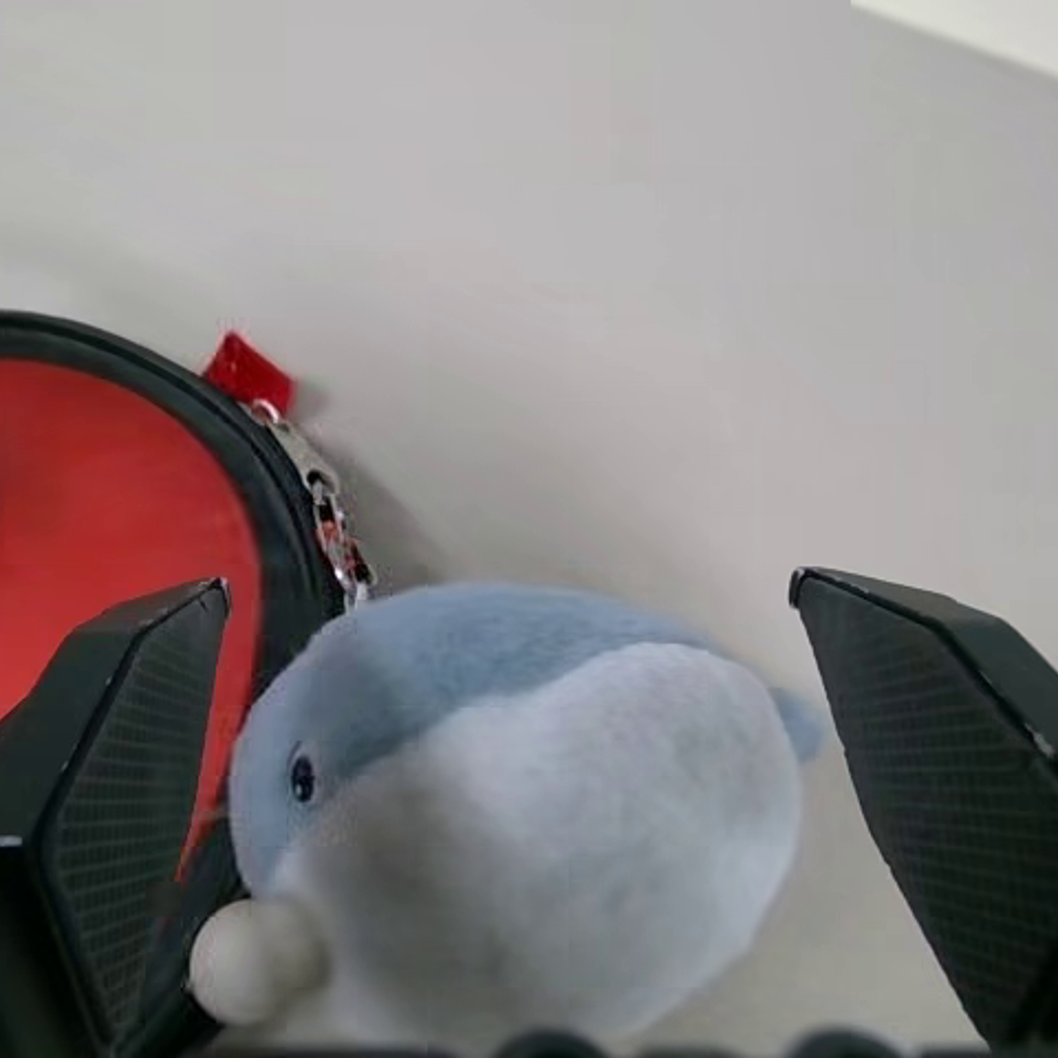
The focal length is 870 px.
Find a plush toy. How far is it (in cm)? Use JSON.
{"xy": [512, 803], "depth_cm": 11.1}
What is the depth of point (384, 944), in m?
0.110
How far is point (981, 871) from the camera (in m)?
0.070
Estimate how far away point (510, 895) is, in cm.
10.9
